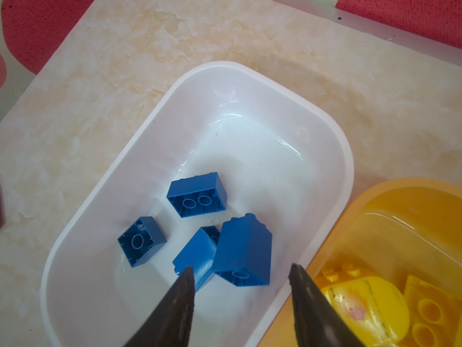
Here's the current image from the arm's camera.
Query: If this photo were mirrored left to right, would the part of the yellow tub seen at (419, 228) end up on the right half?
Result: no
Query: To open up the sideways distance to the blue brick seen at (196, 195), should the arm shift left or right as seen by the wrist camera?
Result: right
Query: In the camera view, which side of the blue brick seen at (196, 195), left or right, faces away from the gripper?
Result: left
